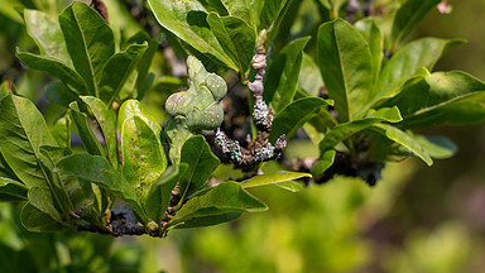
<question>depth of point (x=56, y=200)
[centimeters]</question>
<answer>About 39.7 centimeters</answer>
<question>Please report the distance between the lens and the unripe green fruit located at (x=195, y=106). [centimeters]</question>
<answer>About 37.1 centimeters</answer>
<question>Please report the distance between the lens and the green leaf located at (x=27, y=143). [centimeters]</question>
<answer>About 38.3 centimeters</answer>
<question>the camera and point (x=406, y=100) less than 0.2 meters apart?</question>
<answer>No</answer>
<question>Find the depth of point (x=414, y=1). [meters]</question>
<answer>About 0.471 meters</answer>
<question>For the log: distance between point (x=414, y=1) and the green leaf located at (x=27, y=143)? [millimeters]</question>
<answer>About 253 millimeters</answer>
